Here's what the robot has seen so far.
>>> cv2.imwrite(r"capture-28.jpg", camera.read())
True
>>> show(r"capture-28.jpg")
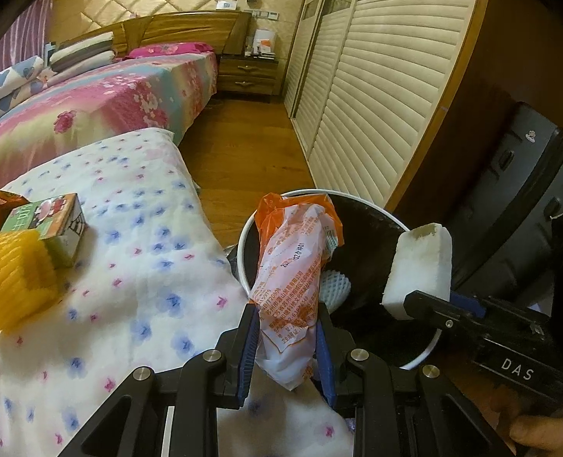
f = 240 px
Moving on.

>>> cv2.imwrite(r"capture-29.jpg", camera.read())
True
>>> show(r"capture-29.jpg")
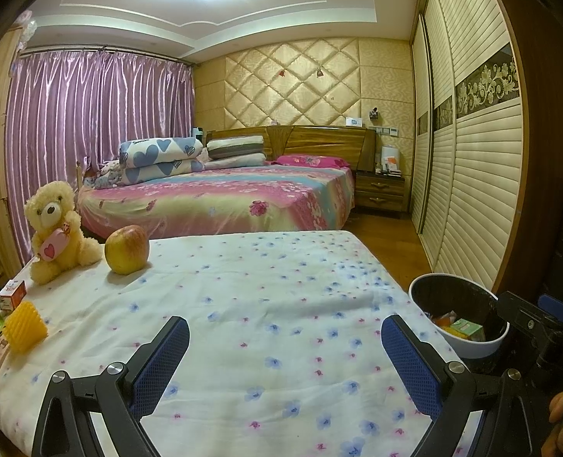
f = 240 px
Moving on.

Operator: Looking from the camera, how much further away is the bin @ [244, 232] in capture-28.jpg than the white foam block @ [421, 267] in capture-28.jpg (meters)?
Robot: 0.036 meters
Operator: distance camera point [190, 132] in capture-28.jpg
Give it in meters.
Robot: 1.322 meters
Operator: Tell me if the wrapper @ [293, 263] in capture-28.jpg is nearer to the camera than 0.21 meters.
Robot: yep
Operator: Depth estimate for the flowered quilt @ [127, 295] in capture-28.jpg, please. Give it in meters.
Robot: 0.113 meters
